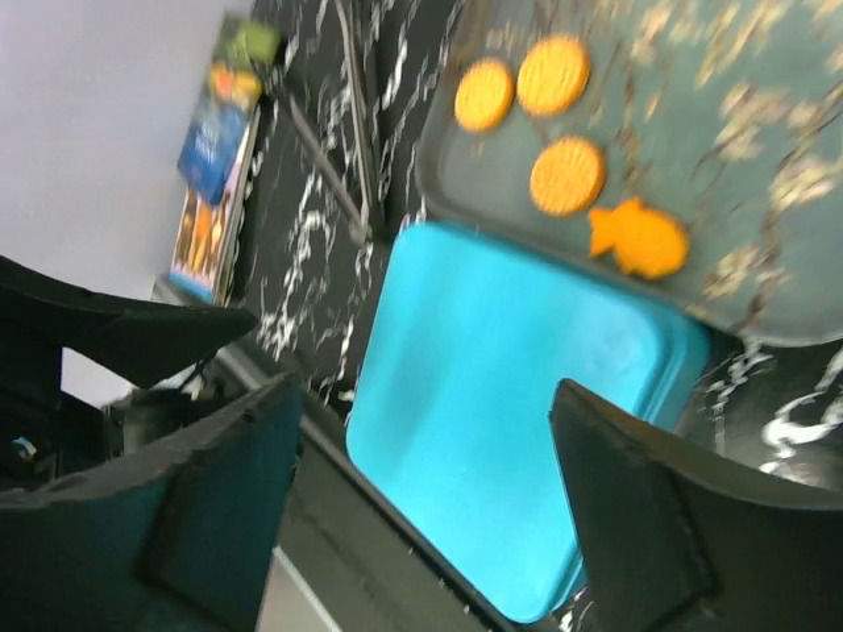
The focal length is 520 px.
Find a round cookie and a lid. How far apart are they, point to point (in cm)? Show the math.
Round cookie: pixel (484, 99), depth ~ 36.5 cm
Lid: pixel (484, 323), depth ~ 29.3 cm
Difference across the image ~ 15.9 cm
Depth difference = 36.5 - 29.3 = 7.2 cm
Straight-line distance = sqrt(difference across the image**2 + depth difference**2) = sqrt(15.9**2 + 7.2**2) = 17.5 cm
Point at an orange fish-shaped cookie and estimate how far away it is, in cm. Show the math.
Pixel: (648, 242)
Opposite edges: (588, 213), (683, 262)
Span in pixels = sqrt((683 - 588)**2 + (262 - 213)**2) = 107 px
Physical span ~ 6.4 cm
Distance = focal length * physical span / span in pixels = 520 * 6.4 / 107 = 31.1 cm
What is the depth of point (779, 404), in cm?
26.0
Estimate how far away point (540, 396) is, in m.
0.269
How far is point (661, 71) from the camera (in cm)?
29.6
